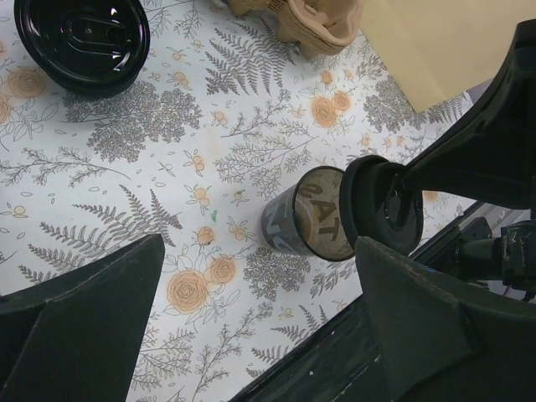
Input: What lateral correction lines the TCP up with the sip lid near (90, 43)?
A. left 13.5 centimeters B. right 13.5 centimeters
Output: A. left 13.5 centimeters
Input: How far does the cup near (300, 221) sit to either side of the jaws?
A. left 3.4 centimeters B. right 3.4 centimeters
Output: B. right 3.4 centimeters
Input: 20 centimeters forward along the gripper axis — would that still leave it short of the cup near (300, 221)?
A. Yes B. No
Output: B. No
Input: How far should the end effector advance along its axis to be level with the sip lid near (90, 43)?
A. 10.4 centimeters B. 17.9 centimeters
Output: B. 17.9 centimeters
